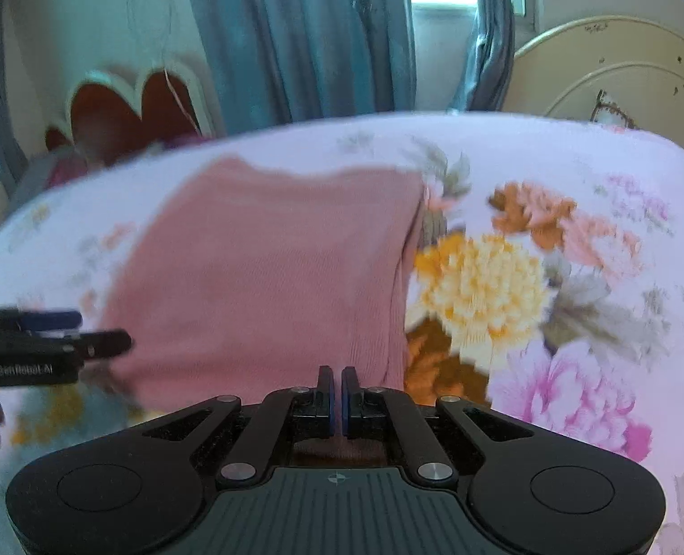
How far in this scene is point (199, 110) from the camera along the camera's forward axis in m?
1.328

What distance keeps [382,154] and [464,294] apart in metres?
0.238

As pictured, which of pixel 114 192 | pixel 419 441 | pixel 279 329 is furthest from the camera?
pixel 114 192

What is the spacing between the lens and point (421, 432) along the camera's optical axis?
70 mm

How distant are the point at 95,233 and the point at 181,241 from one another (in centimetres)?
27.8

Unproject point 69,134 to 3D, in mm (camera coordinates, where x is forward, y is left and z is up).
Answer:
(1411, 1686, 929)

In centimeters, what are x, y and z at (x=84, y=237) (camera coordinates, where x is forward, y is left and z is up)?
(39.7, 39.4, 6.8)

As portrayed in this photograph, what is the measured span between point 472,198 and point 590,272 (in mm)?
140

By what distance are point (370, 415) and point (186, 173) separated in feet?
1.652

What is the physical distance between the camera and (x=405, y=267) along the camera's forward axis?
0.245 m

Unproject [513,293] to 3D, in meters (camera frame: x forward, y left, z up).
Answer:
(0.220, -0.125, -0.011)

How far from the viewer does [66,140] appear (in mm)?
1442

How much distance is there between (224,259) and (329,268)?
7.9 cm

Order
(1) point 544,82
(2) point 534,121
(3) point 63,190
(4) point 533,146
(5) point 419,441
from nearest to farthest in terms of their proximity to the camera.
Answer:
(5) point 419,441 < (4) point 533,146 < (2) point 534,121 < (3) point 63,190 < (1) point 544,82

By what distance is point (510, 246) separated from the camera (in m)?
0.255

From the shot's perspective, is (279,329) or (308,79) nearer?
(279,329)

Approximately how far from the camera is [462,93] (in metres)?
1.075

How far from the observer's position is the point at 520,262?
24.0cm

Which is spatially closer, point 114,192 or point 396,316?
point 396,316

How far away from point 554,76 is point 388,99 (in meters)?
0.688

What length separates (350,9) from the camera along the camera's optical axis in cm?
91.6

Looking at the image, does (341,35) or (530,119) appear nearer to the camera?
(530,119)

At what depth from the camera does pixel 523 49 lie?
0.893m
